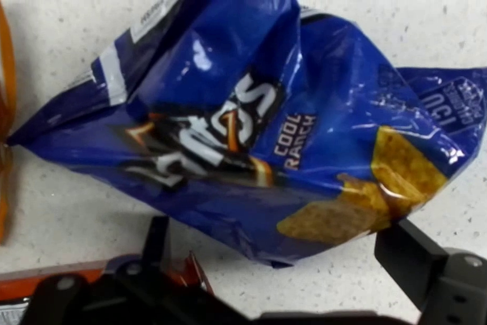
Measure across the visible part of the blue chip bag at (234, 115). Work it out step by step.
True size ≈ 12.4 cm
Edge pixels: (91, 67), (442, 187)
Apparent size = √((442 − 91)² + (187 − 67)²) = 371 px
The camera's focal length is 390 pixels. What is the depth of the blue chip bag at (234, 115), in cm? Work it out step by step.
Distance = focal length × true size ÷ apparent size = 390 × 12.4 ÷ 371 = 13.0 cm
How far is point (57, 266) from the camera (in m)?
0.203
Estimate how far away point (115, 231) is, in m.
0.196
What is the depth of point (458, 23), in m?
0.159
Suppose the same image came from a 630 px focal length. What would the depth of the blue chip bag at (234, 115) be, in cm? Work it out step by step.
Distance = focal length × true size ÷ apparent size = 630 × 12.4 ÷ 371 = 21.1 cm
